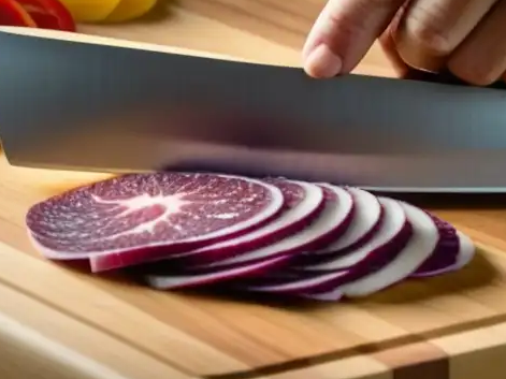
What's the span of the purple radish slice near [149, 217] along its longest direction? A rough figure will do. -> Roughly 3 in
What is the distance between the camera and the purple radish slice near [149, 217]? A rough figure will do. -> Roughly 35 in
